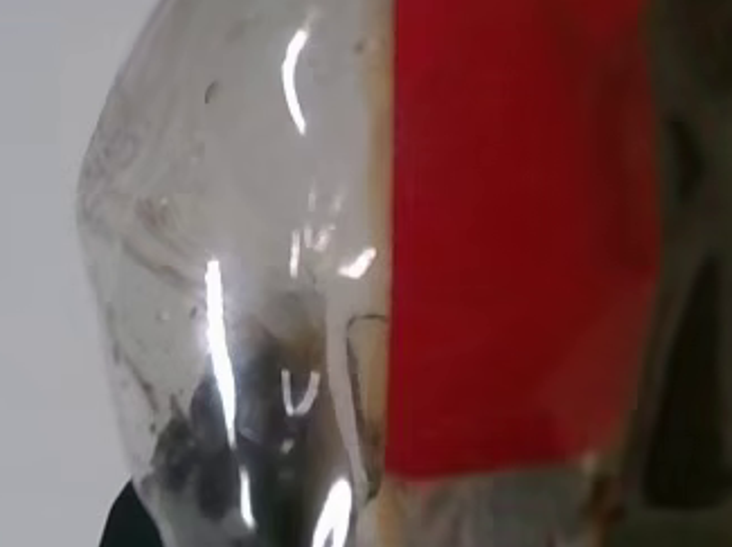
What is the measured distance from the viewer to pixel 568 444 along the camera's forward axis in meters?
0.07

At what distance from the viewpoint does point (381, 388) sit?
7.7cm

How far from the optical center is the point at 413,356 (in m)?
0.08

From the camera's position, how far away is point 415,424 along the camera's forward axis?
2.84 inches

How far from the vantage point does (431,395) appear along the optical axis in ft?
0.24
